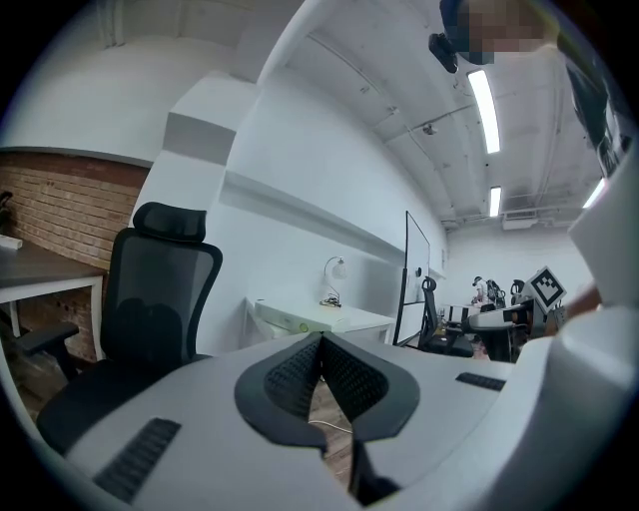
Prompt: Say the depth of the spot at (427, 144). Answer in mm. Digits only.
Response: 1854

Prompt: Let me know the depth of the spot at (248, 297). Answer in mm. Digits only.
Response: 922

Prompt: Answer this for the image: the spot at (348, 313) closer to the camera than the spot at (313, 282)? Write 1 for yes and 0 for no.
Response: 1

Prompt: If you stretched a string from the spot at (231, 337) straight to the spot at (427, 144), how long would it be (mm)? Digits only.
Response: 3539

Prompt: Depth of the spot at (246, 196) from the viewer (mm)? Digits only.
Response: 945

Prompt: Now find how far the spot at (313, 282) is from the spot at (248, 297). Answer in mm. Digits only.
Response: 518

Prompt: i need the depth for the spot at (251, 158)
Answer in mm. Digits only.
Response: 822

